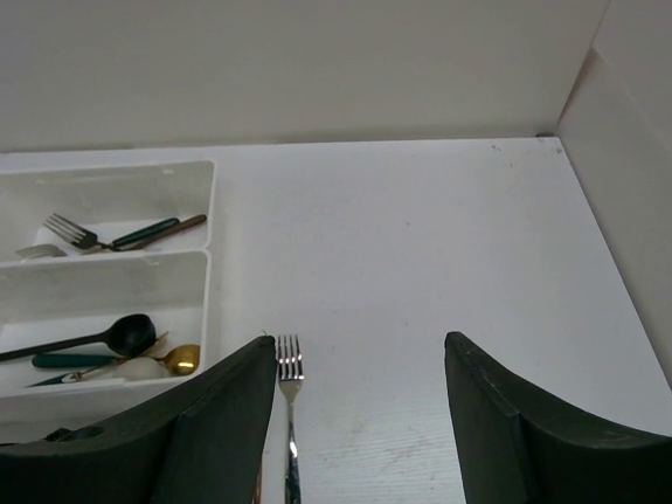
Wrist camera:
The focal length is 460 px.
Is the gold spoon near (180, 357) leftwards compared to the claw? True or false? True.
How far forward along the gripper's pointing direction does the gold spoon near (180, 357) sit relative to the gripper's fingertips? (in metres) 0.169
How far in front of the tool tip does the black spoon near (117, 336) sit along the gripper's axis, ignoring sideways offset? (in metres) 0.187
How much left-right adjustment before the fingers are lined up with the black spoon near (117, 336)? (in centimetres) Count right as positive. -26.5
